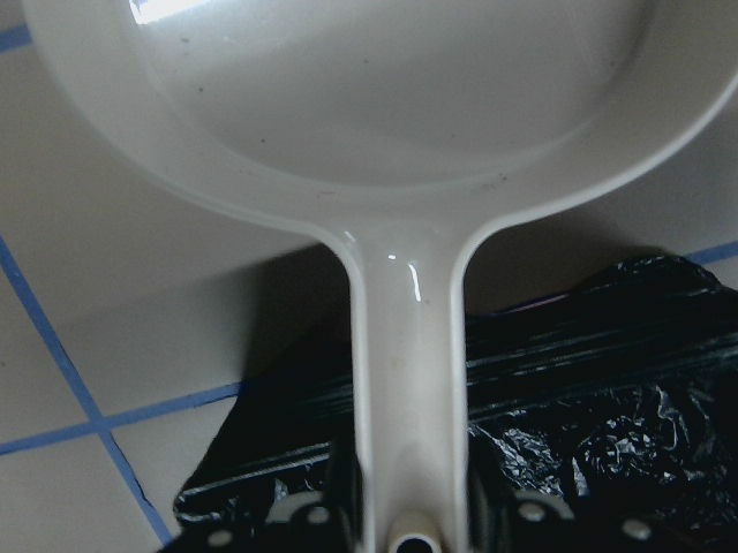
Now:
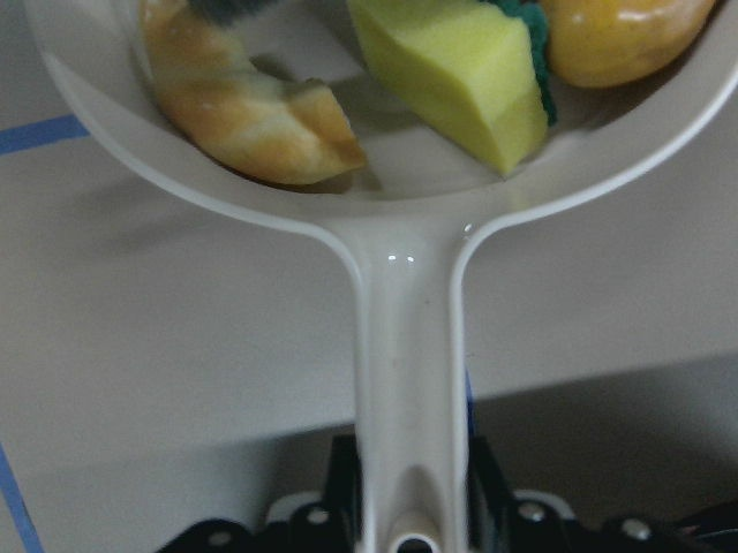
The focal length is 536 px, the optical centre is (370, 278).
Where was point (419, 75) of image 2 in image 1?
out of view
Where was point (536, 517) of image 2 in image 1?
on the gripper
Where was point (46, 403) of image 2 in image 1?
[69, 260]
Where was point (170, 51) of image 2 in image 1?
out of view
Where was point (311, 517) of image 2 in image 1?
on the gripper
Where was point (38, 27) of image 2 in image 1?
out of view
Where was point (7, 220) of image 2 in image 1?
[16, 107]
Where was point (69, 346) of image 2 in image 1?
[82, 209]
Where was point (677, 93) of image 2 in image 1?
out of view
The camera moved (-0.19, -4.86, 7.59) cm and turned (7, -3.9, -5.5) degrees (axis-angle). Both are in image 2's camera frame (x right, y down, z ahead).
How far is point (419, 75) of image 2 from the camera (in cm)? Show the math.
Match in image 1: out of view, so can't triangulate
Depth ≈ 17.5 cm
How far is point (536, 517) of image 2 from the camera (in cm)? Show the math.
Match in image 1: it moves with the camera, so can't triangulate
Depth ≈ 11.0 cm
